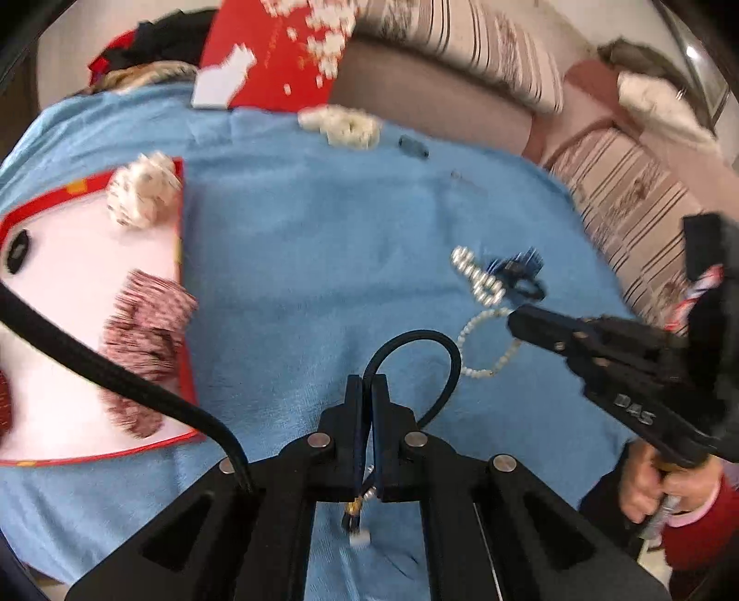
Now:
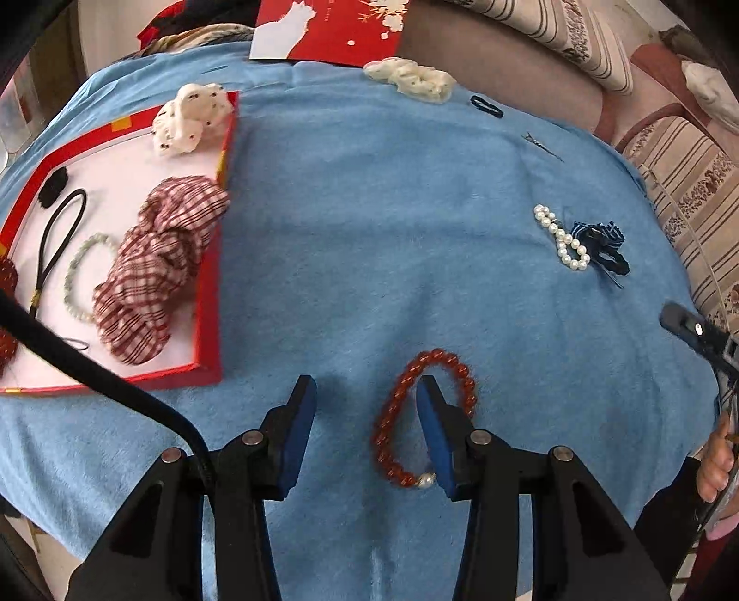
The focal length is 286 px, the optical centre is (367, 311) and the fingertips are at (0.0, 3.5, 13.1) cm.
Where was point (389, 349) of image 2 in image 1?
[327, 399]
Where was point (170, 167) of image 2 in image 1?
[129, 242]
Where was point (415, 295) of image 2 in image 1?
[344, 355]
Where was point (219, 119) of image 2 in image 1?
[169, 196]
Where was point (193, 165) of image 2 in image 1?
[150, 241]
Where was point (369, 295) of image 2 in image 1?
[306, 359]
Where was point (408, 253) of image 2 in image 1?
[336, 318]
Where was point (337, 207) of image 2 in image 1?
[276, 278]
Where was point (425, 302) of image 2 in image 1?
[352, 360]
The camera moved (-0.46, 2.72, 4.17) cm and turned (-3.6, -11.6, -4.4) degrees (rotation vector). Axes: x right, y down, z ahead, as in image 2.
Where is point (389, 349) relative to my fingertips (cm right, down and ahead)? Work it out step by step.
Same point in image 1: (327, 399)
Lens distortion: too large to triangulate
Estimated depth ~ 14.0 cm
Right of the camera = (x - centre x) * depth / focal length = (389 - 367) * 14.0 / 286 = 1.1 cm
Down from the camera = (y - centre y) * depth / focal length = (349 - 311) * 14.0 / 286 = 1.9 cm
From the fingertips = (right, down, depth) - fingertips = (1.1, 1.9, 14.0) - (0.0, 3.5, 13.1) = (1.1, -1.6, 0.9) cm
Is that point where the fingertips would close? maybe
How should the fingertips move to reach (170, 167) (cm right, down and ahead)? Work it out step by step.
Same point in image 1: (129, 242)
Lens distortion: too large to triangulate
Estimated depth ~ 16.0 cm
Right of the camera ~ -15.2 cm
Down from the camera ~ -11.1 cm
From the fingertips = (right, down, depth) - fingertips = (-15.2, -11.1, 16.0) - (0.0, 3.5, 13.1) = (-15.2, -14.6, 2.9) cm
Is that point where the fingertips would close? no
